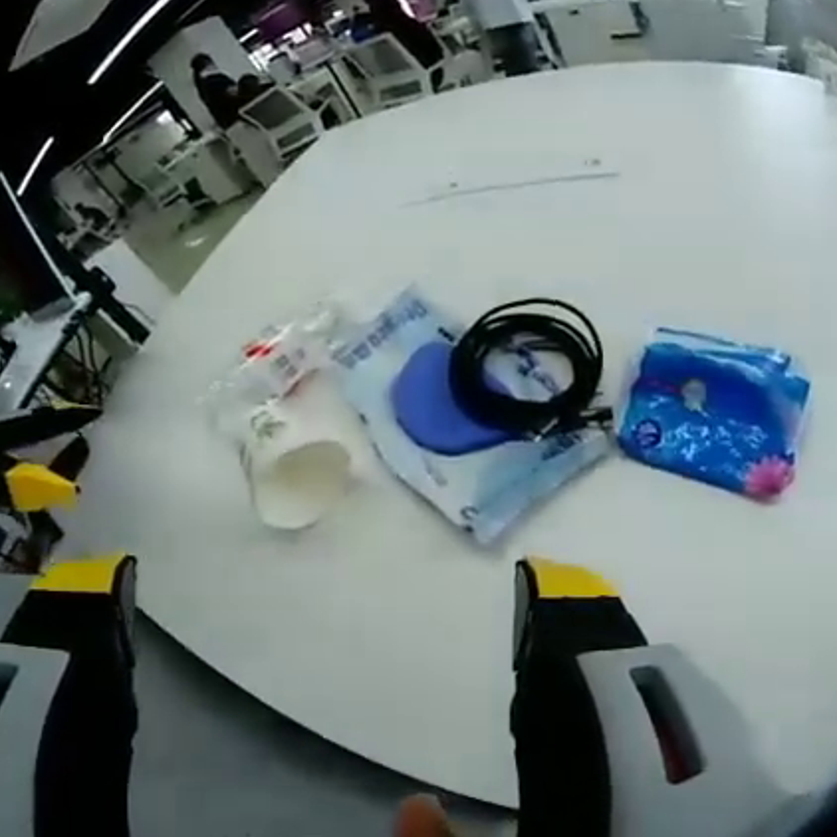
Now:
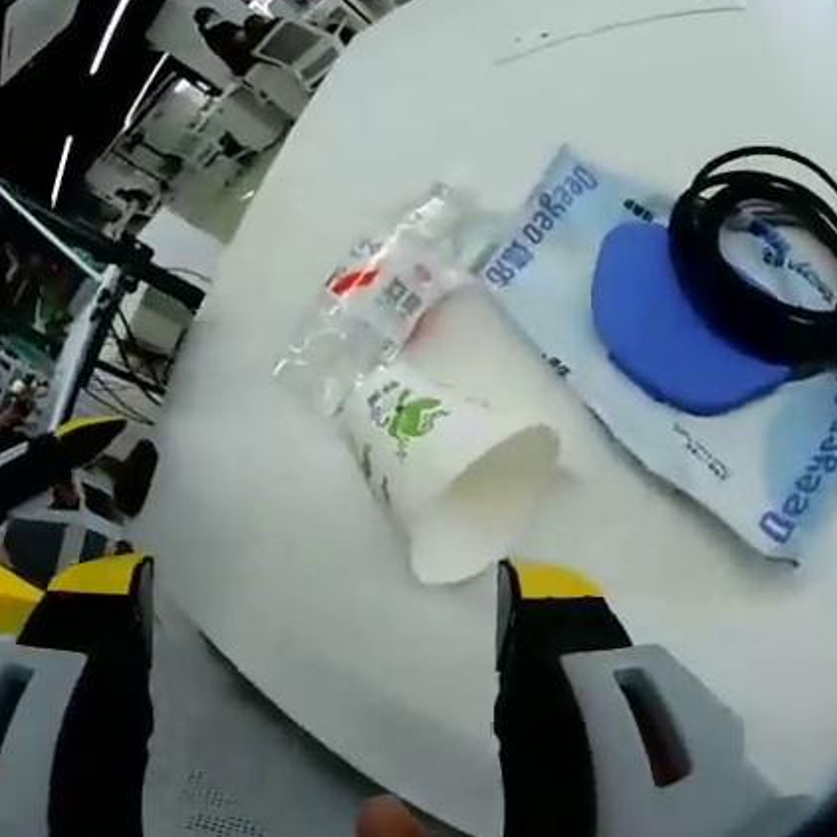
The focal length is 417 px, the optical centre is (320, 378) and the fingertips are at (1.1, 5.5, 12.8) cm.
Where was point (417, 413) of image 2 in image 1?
[272, 426]
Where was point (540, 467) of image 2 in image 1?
[337, 468]
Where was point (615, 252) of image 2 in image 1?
[418, 360]
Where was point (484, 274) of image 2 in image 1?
[339, 360]
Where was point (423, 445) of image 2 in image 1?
[269, 443]
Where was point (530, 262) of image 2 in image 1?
[368, 357]
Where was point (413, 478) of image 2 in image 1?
[259, 458]
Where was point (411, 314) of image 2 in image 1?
[290, 378]
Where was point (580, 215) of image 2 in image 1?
[407, 333]
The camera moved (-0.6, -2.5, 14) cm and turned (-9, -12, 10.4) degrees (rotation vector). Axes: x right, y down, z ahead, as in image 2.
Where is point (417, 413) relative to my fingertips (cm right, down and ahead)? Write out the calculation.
In image 1: (272, 426)
Lens distortion: small
Without the rotation = (272, 426) rotated by (9, 12, -10.4) degrees = (363, 360)
Disparity in x = 363 − 417 = -54 px
Pixels from centre = 363 − 320 = 43 px
Depth = (focal length × move right − pixels from centre × move ahead) / disparity = (417 × (-0.6) − 43 × 14) / (-54) = (-250.2 − 602) / (-54) = -852.2 / (-54) = 15.8 cm
Right of the camera = (x − centre x) × depth / focal length = (417 − 320) × 15.8 / 417 = 3.7 cm
Down from the camera = (y − centre y) × depth / focal length = (413 − 378) × 15.8 / 417 = 1.3 cm
From the fingertips = (right, down, depth) − fingertips = (3.7, 1.3, 15.8) − (1.1, 5.5, 12.8) = (2.6, -4.2, 3.0) cm
Would closing now pinch that exact spot? no
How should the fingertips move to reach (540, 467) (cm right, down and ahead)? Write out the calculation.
In image 1: (337, 468)
Lens distortion: too large to triangulate
Depth by eye ≈ 14.6 cm
Right of the camera ≈ 8.7 cm
Down from the camera ≈ 3.5 cm
From the fingertips = (right, down, depth) − fingertips = (8.7, 3.5, 14.6) − (1.1, 5.5, 12.8) = (7.6, -2.0, 1.8) cm
Would closing now pinch that exact spot? no
